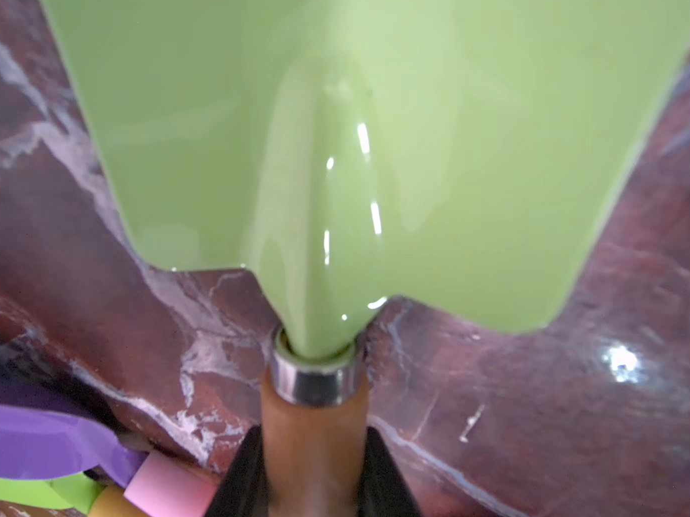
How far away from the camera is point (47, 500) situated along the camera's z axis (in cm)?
17.3

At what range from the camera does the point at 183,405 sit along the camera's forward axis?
11.6 cm

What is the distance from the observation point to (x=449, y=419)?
0.10 meters

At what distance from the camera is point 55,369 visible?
0.369ft

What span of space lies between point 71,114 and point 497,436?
0.13 metres

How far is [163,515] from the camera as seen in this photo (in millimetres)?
126

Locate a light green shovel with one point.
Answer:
[360, 127]

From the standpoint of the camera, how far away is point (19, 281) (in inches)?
3.54

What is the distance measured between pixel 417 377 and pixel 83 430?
0.398 feet

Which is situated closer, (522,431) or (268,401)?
(268,401)

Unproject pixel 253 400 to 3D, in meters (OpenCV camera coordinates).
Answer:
(-0.031, 0.043, 0.110)

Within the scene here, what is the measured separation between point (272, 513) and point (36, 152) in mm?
94

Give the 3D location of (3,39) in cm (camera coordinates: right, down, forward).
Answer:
(-6.4, -3.8, 5.5)

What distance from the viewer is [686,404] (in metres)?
0.09

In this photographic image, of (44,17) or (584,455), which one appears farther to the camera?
(584,455)

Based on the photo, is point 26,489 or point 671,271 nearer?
point 671,271

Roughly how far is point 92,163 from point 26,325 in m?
0.07

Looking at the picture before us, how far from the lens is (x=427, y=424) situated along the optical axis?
4.14 inches
